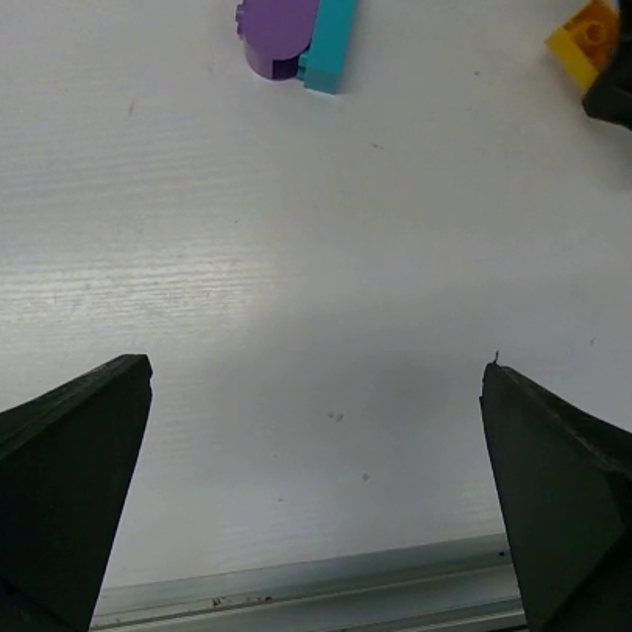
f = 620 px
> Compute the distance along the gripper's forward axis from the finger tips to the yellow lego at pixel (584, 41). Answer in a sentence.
Ignoring sideways offset, the yellow lego at pixel (584, 41) is ahead of the fingertips along the gripper's pointing direction by 9.6 inches.
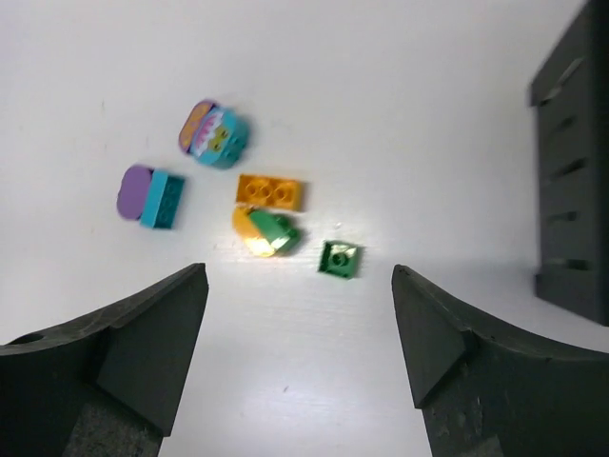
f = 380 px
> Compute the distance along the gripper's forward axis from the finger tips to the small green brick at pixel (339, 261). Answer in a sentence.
Ignoring sideways offset, the small green brick at pixel (339, 261) is ahead of the fingertips along the gripper's pointing direction by 4.8 inches.
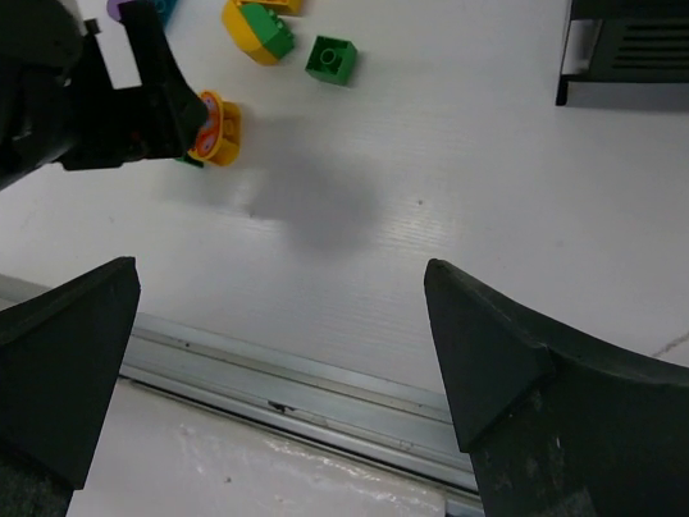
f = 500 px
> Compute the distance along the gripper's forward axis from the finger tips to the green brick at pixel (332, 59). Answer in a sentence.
Ignoring sideways offset, the green brick at pixel (332, 59) is ahead of the fingertips along the gripper's pointing direction by 11.2 inches.
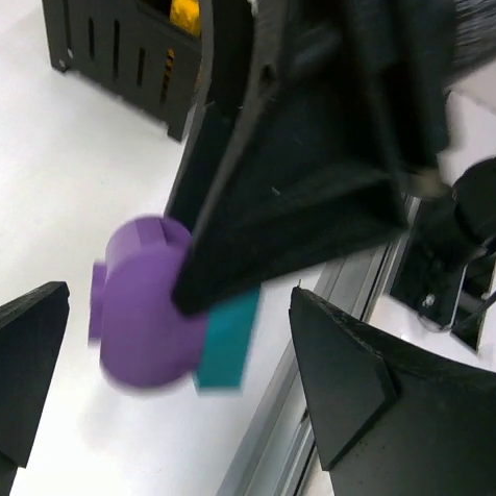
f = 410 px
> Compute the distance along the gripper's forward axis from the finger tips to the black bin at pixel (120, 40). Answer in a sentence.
Ignoring sideways offset, the black bin at pixel (120, 40) is ahead of the fingertips along the gripper's pointing direction by 13.3 inches.
